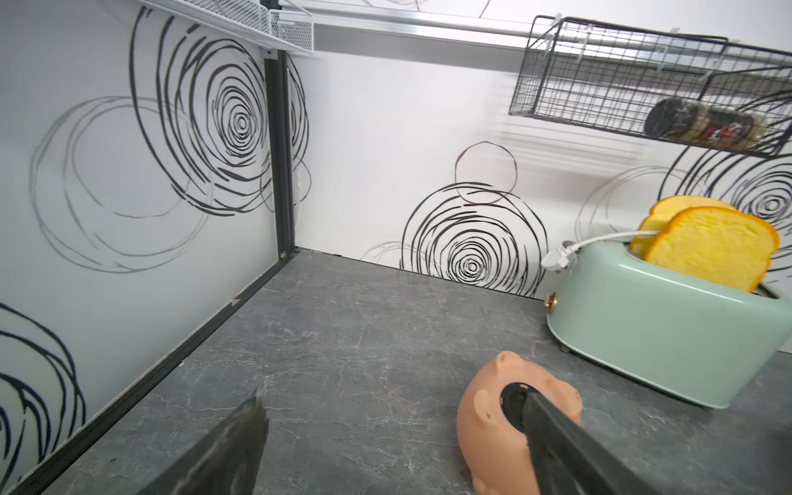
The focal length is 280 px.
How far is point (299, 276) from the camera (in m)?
0.535
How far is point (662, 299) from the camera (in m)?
0.350
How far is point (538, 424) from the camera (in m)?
0.085
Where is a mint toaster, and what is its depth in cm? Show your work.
Position in the image: (689, 334)
Endpoints: (648, 384), (681, 273)
Apparent size = sqrt((681 - 648)^2 + (384 - 273)^2) = 116 px
True size ≈ 15.0 cm
Distance from the camera = focal length * true size / apparent size = 280 * 15.0 / 116 = 36.2 cm
